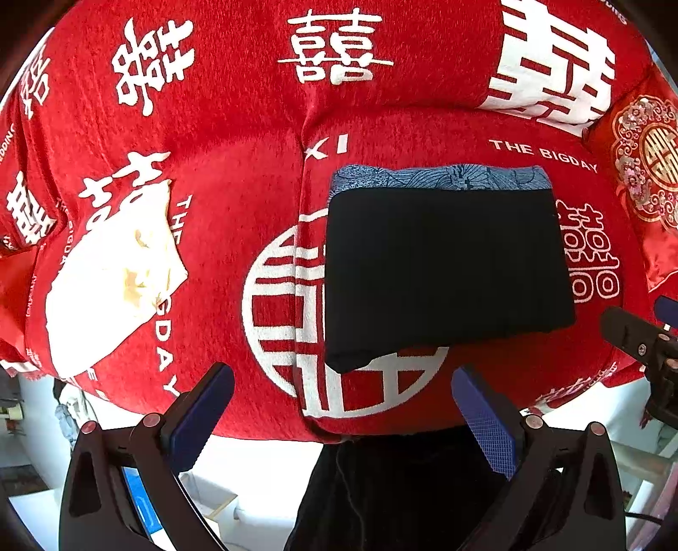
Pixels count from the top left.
- shallower of the spot at pixel <458, 287> and the spot at pixel <172, 290>: the spot at pixel <458, 287>
- distance between the spot at pixel <141, 383> and the spot at pixel <309, 67>: 598 mm
- depth reading for the spot at pixel <301, 223>: 383 mm
- the spot at pixel <309, 67> z distance from camera: 318 mm
